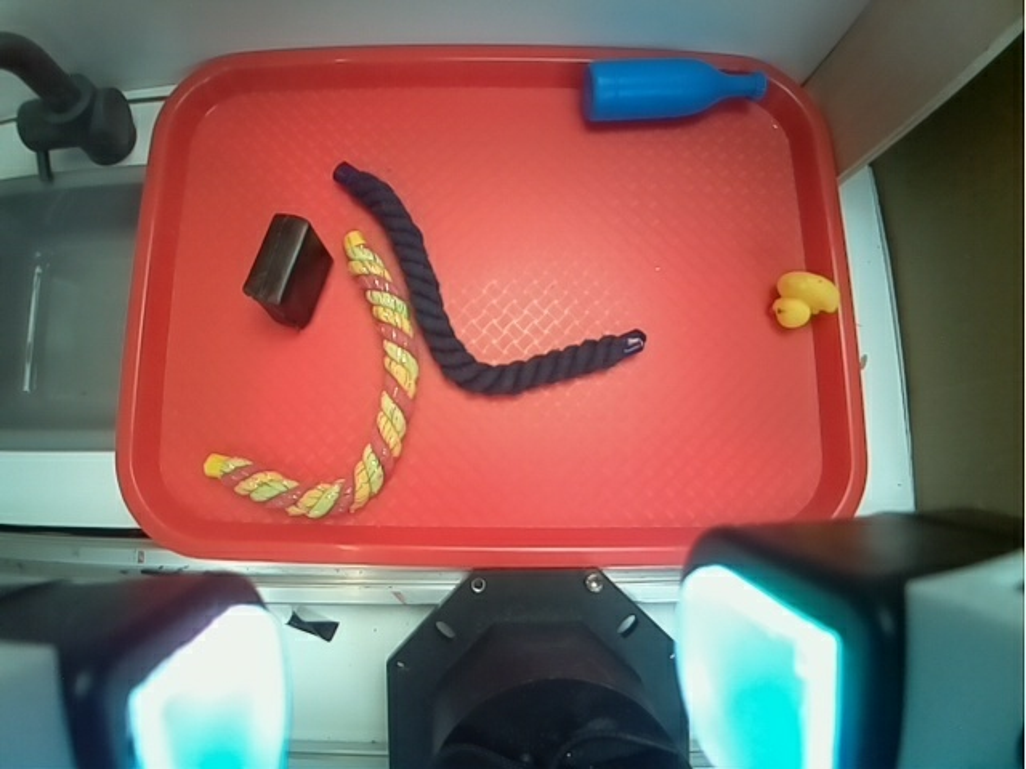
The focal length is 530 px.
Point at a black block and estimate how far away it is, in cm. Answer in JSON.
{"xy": [289, 269], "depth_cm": 26.5}
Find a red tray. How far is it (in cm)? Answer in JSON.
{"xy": [481, 529], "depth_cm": 28.7}
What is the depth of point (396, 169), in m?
0.320
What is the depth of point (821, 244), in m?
0.313
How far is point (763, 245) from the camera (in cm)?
32.1
